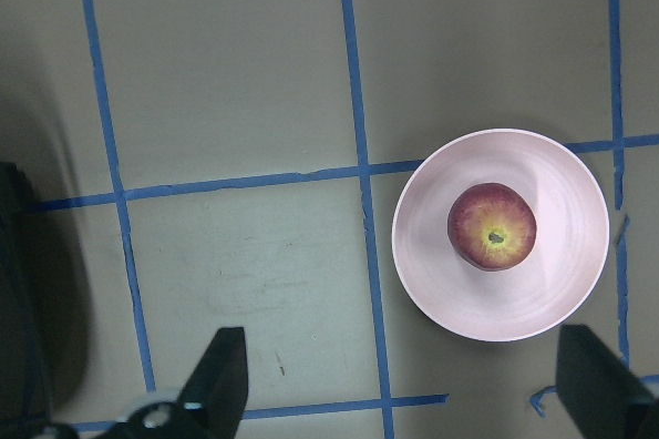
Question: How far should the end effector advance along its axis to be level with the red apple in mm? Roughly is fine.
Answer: 272 mm

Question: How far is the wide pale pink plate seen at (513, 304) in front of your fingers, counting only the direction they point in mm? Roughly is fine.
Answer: 330 mm

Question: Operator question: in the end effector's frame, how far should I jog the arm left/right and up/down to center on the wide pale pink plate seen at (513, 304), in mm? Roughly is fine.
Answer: 127 mm right, 119 mm down

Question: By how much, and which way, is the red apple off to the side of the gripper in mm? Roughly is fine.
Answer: 88 mm right

